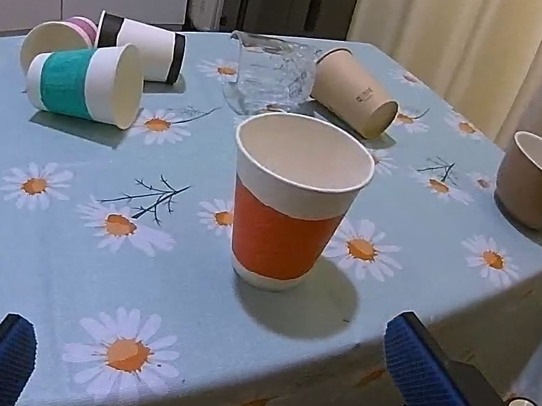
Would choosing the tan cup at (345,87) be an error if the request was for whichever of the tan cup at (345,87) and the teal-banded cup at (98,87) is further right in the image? no
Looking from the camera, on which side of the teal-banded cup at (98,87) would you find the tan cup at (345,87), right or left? right
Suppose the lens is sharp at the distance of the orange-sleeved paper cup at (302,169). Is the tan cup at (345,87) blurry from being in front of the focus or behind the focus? behind the focus
